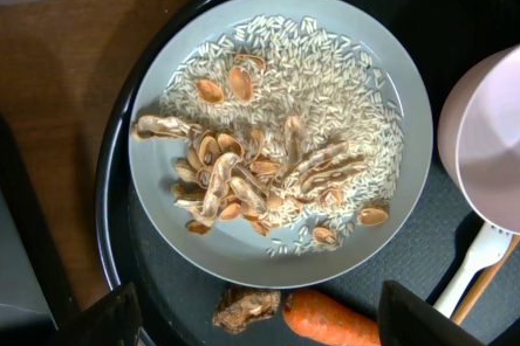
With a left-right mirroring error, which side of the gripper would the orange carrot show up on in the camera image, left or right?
left

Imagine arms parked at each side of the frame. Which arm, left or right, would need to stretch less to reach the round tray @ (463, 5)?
right

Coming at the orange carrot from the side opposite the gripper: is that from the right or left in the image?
right

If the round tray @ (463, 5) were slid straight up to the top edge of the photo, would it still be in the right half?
yes

